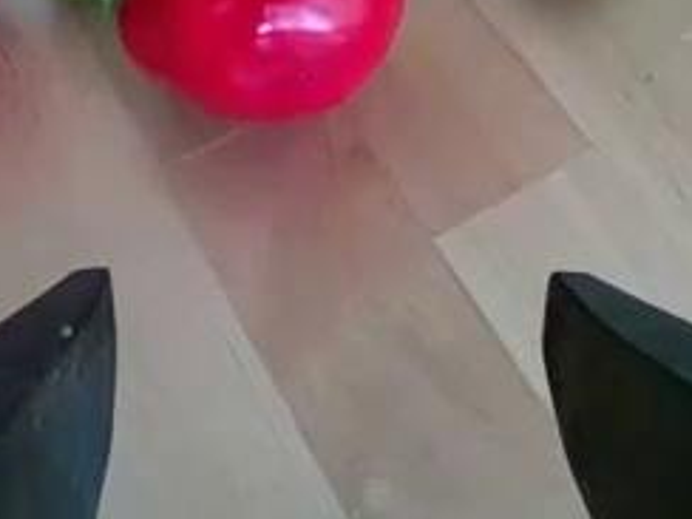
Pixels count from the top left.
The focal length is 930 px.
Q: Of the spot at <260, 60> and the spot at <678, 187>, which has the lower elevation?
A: the spot at <678, 187>
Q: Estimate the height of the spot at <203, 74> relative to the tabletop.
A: 0.035 meters
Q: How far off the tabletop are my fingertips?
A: 0.091 meters
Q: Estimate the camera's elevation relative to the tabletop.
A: 0.195 meters
